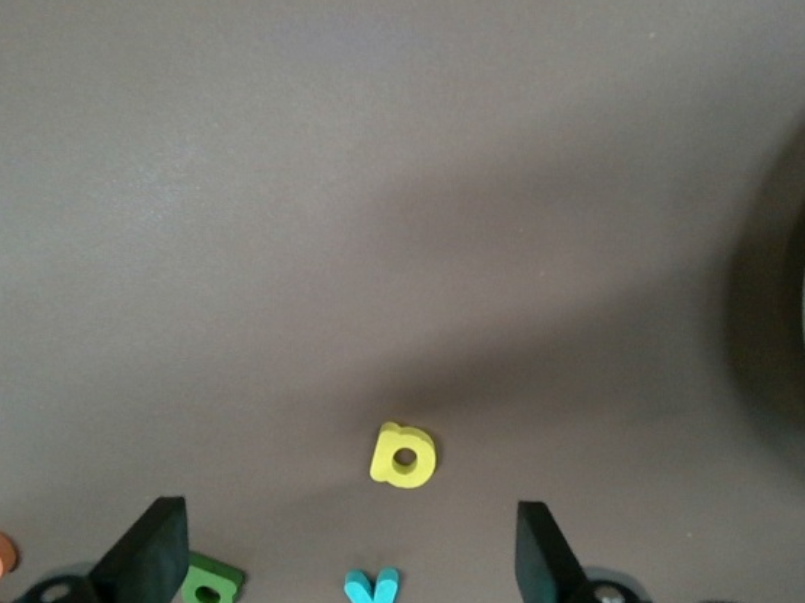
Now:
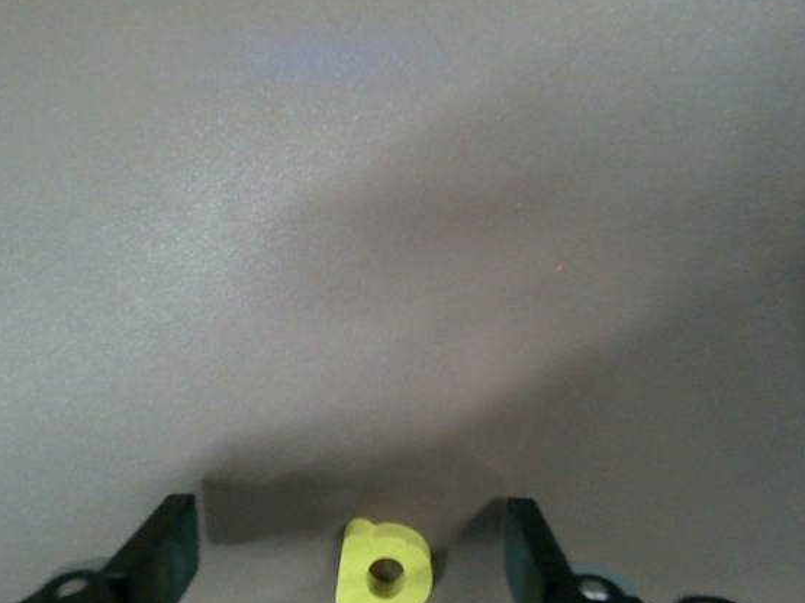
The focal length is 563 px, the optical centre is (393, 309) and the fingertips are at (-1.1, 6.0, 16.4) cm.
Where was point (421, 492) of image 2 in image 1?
[433, 407]
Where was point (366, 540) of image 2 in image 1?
[393, 436]
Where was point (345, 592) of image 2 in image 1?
[377, 467]
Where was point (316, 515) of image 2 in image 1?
[362, 416]
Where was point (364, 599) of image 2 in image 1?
[389, 473]
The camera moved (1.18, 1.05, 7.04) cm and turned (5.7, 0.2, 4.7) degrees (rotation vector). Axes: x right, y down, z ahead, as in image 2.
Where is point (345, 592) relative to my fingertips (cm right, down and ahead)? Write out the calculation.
In image 1: (377, 467)
Lens distortion: small
With the camera's turn undone = (377, 467) rotated by (-5.7, -0.2, -4.7) degrees = (390, 530)
Parallax in y = 530 - 592 = -62 px
Pixels from centre = 530 - 309 = 221 px
Depth = (focal length × move down - pixels from centre × move ahead) / parallax = (563 × 1.05 - 221 × 7.04) / (-62) = (591.15 - 1555.84) / (-62) = -964.69 / (-62) = 15.6 cm
Right of the camera = (x - centre x) × depth / focal length = (345 - 393) × 15.6 / 563 = -1.3 cm
Down from the camera = (y - centre y) × depth / focal length = (592 - 309) × 15.6 / 563 = 7.8 cm
From the fingertips = (right, down, depth) - fingertips = (-1.3, 7.8, 15.6) - (-1.1, 6.0, 16.4) = (-0.2, 1.8, -0.8) cm
Between the fingers? no
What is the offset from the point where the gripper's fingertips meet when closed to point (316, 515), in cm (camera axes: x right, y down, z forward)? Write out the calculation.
In image 1: (362, 416)
Lens distortion: small
With the camera's turn undone = (362, 416) rotated by (-5.7, -0.2, -4.7) degrees = (371, 478)
Parallax in x = 371 - 316 = 55 px
Pixels from centre = 371 - 393 = -22 px
Depth = (focal length × move right - pixels from centre × move ahead) / parallax = (563 × 1.18 - (-22) × 7.04) / 55 = (664.34 - (-154.88)) / 55 = 819.22 / 55 = 14.9 cm
Right of the camera = (x - centre x) × depth / focal length = (316 - 393) × 14.9 / 563 = -2.0 cm
Down from the camera = (y - centre y) × depth / focal length = (515 - 309) × 14.9 / 563 = 5.5 cm
From the fingertips = (right, down, depth) - fingertips = (-2.0, 5.5, 14.9) - (-1.1, 6.0, 16.4) = (-0.9, -0.5, -1.5) cm
Between the fingers? yes
